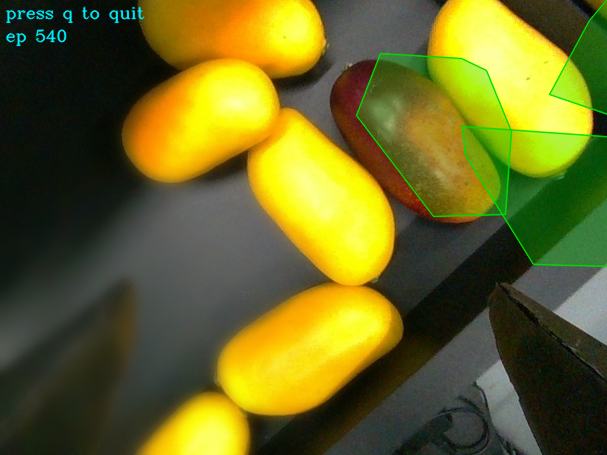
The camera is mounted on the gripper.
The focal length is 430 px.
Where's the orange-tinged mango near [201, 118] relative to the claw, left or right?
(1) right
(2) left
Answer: 2
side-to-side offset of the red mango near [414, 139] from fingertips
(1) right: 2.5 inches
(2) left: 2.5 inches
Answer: 1
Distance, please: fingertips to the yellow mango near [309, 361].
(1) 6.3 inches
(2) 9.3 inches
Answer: 1
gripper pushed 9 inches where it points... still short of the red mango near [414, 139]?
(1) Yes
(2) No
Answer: 2
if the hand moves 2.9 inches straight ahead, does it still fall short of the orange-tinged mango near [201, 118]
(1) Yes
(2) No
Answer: 1
